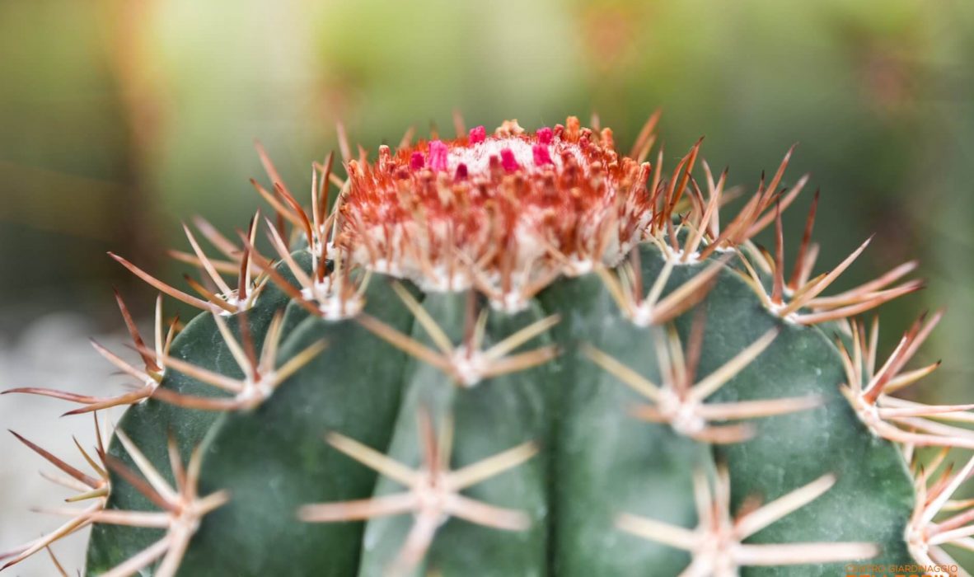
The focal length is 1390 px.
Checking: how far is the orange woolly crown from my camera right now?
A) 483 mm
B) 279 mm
B
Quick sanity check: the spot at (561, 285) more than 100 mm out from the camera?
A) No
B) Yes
B
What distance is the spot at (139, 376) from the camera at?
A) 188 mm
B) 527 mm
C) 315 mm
C
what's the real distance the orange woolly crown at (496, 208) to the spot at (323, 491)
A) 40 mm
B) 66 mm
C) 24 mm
B
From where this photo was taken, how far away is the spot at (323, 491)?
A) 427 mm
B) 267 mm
B
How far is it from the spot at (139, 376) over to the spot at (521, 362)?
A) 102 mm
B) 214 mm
A
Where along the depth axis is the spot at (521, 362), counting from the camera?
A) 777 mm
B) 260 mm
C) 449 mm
B
